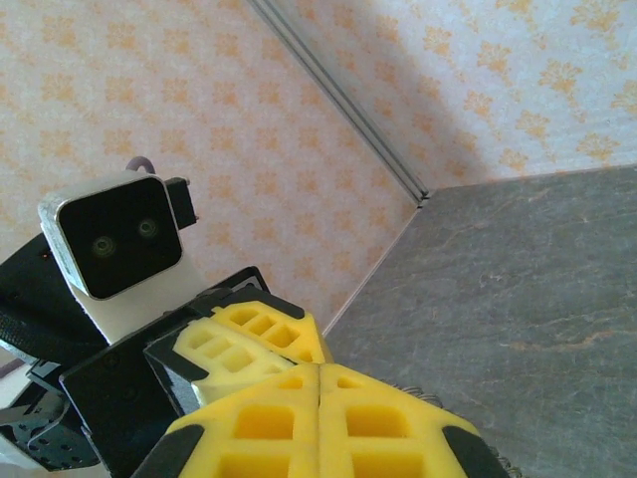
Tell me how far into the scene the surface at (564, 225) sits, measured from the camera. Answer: roughly 21.5 in
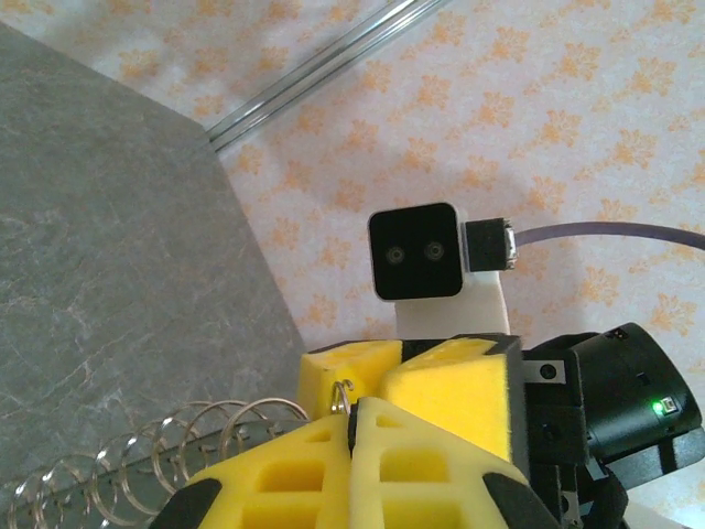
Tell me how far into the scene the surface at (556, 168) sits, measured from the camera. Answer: roughly 23.5 in
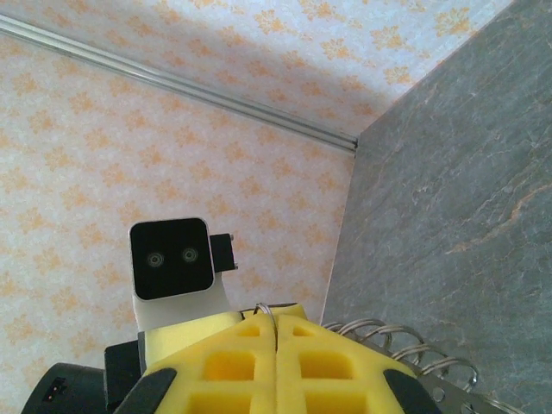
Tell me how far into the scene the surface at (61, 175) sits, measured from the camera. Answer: roughly 29.1 in
